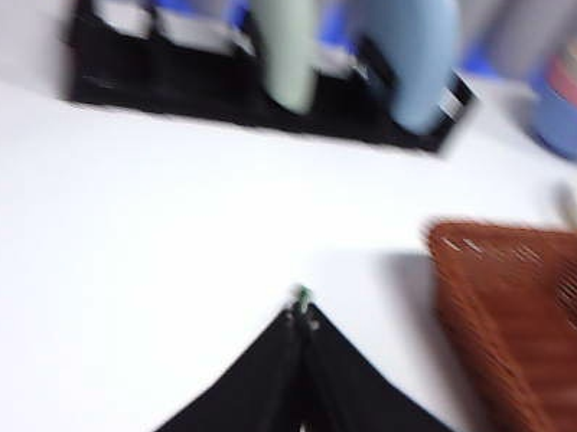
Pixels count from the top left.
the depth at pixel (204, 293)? Around 455 mm.
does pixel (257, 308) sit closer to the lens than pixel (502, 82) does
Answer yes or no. Yes.
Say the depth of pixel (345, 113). Around 682 mm.
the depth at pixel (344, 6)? Around 843 mm.
